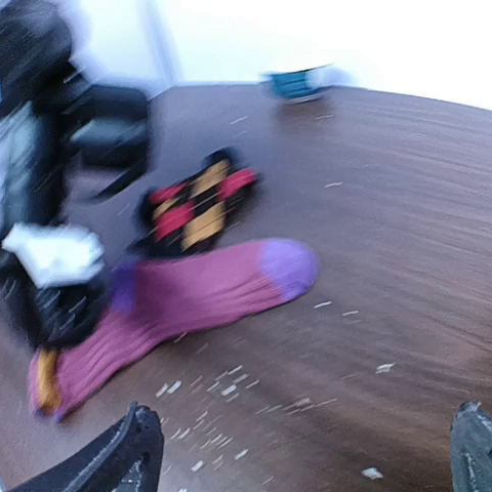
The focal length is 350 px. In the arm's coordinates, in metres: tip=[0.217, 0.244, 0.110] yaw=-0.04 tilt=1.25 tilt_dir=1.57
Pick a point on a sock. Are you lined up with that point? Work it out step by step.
Sock: pixel (165, 299)
Where the gripper would land if lowered vertically: (332, 480)
Error right in the picture ≈ -0.126 m
Error up in the picture ≈ 0.135 m
Picture right, in the arm's axes = (cos(yaw), sin(yaw)) = (cos(-0.04), sin(-0.04)) = (0.999, -0.040)
Picture up, in the arm's axes = (-sin(yaw), cos(yaw)) = (0.040, 0.999)
Move = error right × picture right + error up × picture up = -0.126 × (0.999, -0.040) + 0.135 × (0.040, 0.999) = (-0.120, 0.140) m
Goal = tip + move = (0.217, 0.244) + (-0.120, 0.140) = (0.097, 0.384) m
Length of the move = √((-0.120)² + 0.140²) = 0.184 m
Lined up (within 0.02 m)? 0.184 ≥ 0.02, so no
